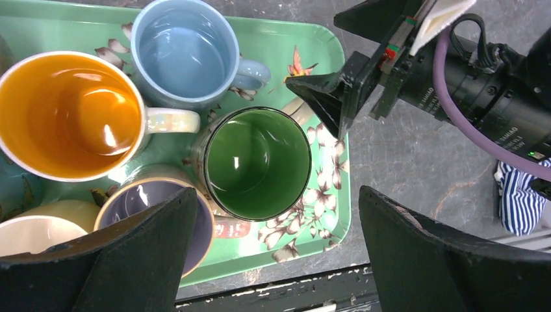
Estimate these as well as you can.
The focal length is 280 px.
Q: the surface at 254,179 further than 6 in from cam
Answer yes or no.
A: Yes
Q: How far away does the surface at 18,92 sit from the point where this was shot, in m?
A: 0.184 m
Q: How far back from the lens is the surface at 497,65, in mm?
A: 178 mm
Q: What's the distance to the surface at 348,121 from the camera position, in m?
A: 0.232 m
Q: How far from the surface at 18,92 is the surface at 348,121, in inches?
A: 9.3 in
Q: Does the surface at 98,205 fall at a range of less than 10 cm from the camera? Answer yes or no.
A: No
